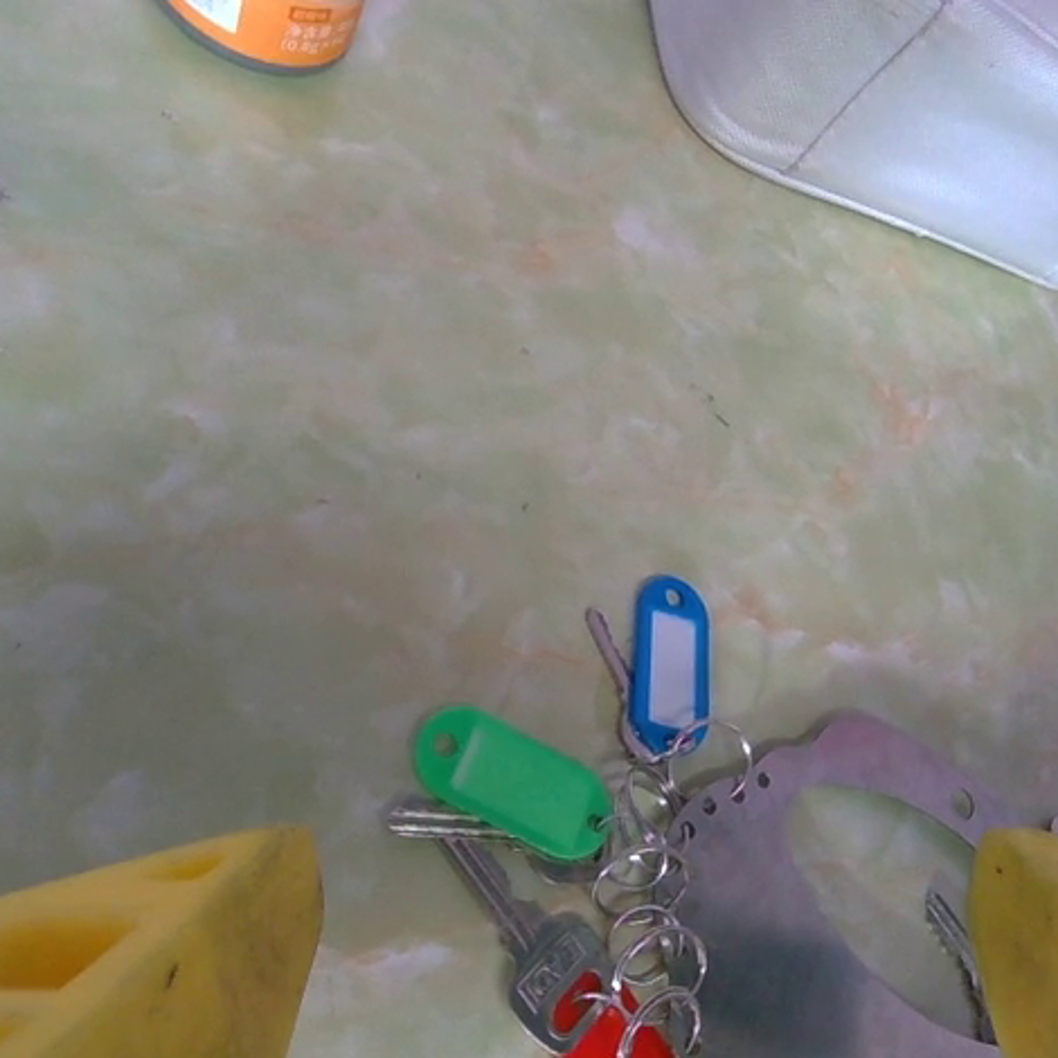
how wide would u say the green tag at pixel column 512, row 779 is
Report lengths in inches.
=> 0.8 in
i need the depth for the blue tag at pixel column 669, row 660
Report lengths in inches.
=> 9.1 in
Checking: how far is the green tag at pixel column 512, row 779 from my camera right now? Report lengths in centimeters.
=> 19.5 cm
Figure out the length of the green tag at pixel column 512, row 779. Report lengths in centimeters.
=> 4.9 cm
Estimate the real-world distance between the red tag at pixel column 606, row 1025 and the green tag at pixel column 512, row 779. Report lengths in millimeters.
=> 56 mm
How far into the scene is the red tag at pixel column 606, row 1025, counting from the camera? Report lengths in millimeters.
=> 190 mm
